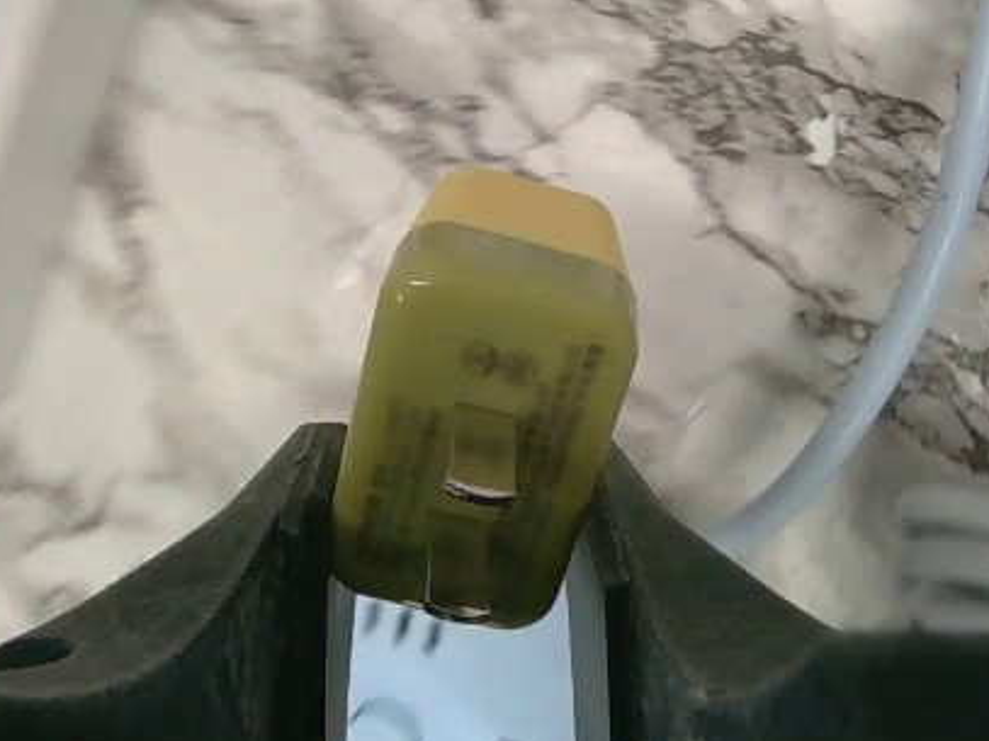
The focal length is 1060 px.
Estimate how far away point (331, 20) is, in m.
0.212
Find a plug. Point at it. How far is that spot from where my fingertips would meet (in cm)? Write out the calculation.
Where the fingertips would meet: at (461, 448), depth ≈ 14.9 cm
Plug: at (504, 321), depth ≈ 10.6 cm
Ahead = object depth − fingertip depth = 10.6 − 14.9 = -4.3 cm
Right of the fingertips ≈ 0.6 cm
Down from the fingertips ≈ -1.8 cm
Total distance = √(ahead² + right² + down²) = √((-4.3)² + 0.6² + (-1.8)²) = 4.7 cm
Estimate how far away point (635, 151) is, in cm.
20.4
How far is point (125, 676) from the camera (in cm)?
6.4
